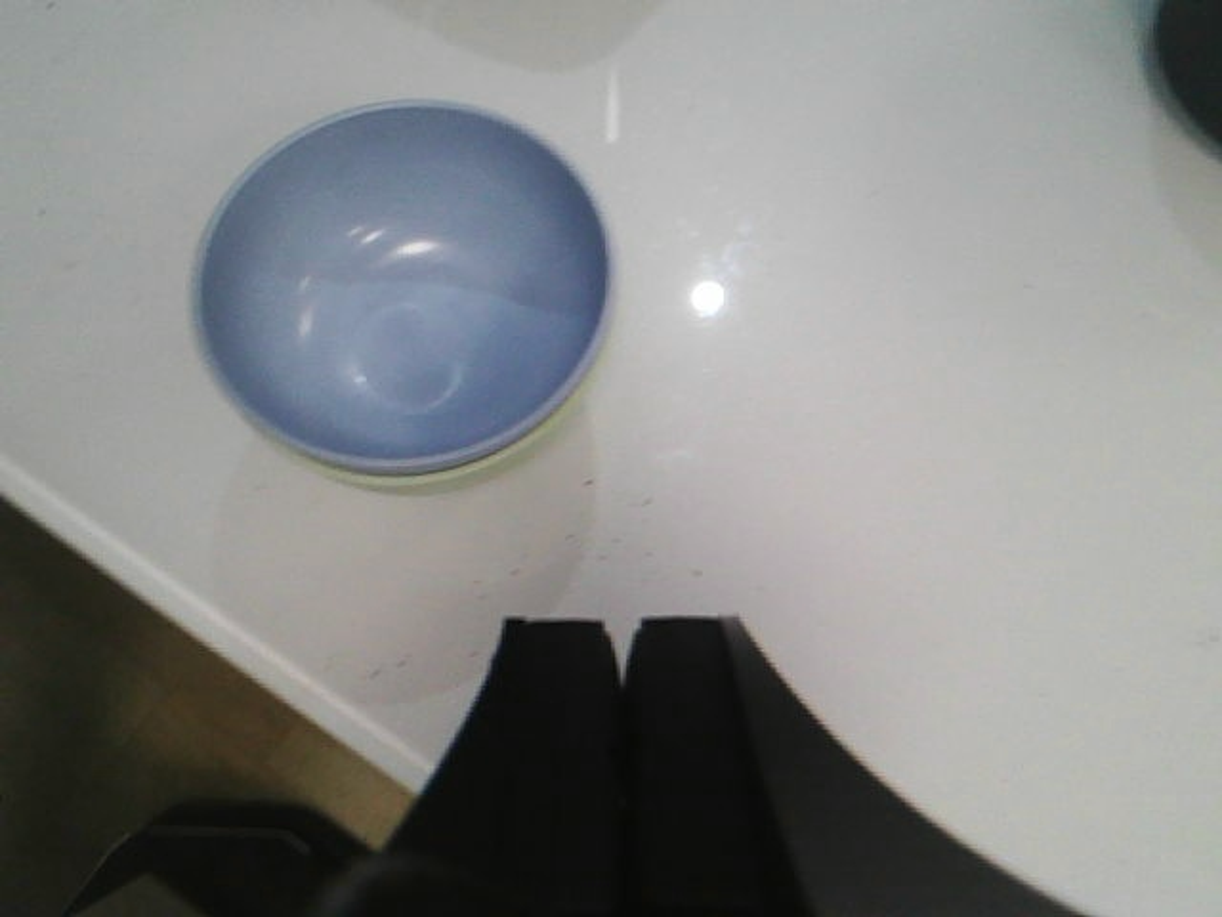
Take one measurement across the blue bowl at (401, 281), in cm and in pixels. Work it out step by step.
Actual span ≈ 13.2 cm
Opposite edges: (195, 289), (606, 289)
Span in the image = 606 - 195 = 411 px
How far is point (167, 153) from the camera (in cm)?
41.8
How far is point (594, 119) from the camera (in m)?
0.425
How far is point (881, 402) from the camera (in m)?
0.365
